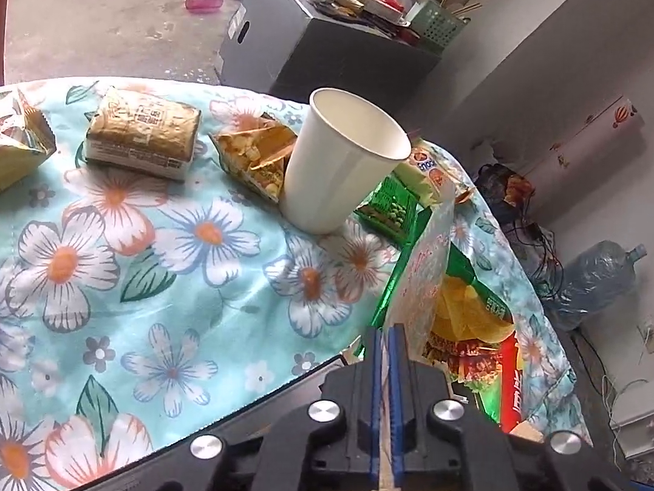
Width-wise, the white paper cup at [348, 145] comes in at 0.059m.
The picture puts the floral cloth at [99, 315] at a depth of 0.145m.
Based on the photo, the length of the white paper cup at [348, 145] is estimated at 0.100m.
